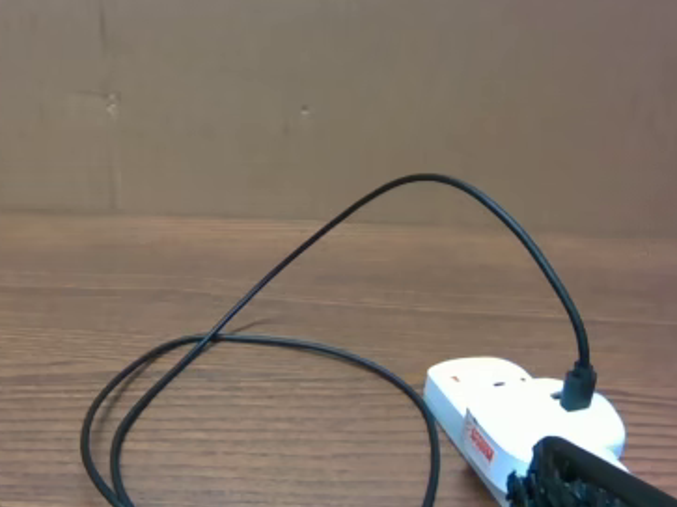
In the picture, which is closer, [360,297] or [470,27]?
[360,297]

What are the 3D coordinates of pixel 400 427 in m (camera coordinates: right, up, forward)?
(0.035, -0.103, 0.370)

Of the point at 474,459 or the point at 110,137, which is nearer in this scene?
the point at 474,459

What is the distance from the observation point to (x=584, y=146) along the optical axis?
0.622 metres

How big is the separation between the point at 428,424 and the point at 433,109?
326 mm

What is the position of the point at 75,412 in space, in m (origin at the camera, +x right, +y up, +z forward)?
(-0.159, -0.097, 0.347)

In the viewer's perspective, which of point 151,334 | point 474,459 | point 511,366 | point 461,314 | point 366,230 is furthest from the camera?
point 366,230

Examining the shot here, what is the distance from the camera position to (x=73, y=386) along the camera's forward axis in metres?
0.367

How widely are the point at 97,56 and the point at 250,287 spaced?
0.270 meters

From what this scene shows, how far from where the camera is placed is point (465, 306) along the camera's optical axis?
1.652 feet

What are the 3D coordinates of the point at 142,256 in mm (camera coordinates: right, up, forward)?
(-179, -3, 534)

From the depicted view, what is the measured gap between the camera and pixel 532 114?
1.985ft

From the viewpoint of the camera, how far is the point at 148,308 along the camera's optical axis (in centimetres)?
45.8

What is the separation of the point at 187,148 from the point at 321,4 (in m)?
0.186

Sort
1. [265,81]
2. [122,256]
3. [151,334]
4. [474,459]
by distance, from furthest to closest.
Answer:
[265,81] → [122,256] → [151,334] → [474,459]

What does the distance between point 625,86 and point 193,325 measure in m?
0.449

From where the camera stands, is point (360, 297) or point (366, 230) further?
point (366, 230)

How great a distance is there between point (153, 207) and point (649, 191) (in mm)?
496

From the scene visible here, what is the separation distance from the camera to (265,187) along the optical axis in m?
0.617

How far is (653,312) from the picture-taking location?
20.54 inches

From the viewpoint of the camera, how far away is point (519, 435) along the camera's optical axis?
29.8 centimetres

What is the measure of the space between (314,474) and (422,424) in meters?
0.079

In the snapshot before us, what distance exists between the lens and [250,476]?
0.323 metres
